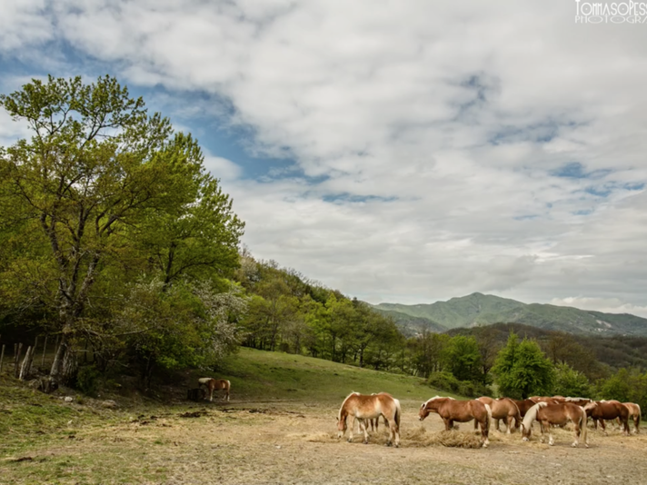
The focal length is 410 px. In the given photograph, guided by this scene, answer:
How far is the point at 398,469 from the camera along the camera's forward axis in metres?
10.2

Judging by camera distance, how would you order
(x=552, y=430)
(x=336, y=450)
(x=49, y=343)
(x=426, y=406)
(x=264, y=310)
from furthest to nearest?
(x=264, y=310), (x=49, y=343), (x=552, y=430), (x=426, y=406), (x=336, y=450)

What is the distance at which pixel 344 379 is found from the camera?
138 feet

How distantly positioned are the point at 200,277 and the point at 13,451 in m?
17.0

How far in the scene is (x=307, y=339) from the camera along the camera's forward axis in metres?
65.4

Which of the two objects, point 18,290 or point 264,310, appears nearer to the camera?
point 18,290

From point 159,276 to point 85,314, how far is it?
4981mm

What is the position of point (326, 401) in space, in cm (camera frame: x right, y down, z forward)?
(25, 1192, 3026)

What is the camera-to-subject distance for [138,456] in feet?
33.0

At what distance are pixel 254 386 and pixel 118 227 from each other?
1710 cm

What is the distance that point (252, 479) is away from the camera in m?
8.69

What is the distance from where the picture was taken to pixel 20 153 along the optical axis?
59.5 feet

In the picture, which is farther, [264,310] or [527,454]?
[264,310]

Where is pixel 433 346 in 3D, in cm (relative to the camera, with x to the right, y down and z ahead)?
(2120, 2000, 7731)

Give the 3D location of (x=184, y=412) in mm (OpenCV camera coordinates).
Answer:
(-6606, 8151, 19511)

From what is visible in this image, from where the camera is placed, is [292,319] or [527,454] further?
[292,319]

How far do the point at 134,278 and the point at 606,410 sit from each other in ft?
89.1

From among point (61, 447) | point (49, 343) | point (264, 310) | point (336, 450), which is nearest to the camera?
point (61, 447)

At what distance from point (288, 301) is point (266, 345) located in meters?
10.7

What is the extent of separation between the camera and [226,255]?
26118mm

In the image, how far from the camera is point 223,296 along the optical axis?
2838 cm

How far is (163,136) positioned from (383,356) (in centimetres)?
5897

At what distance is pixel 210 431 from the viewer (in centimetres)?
1477
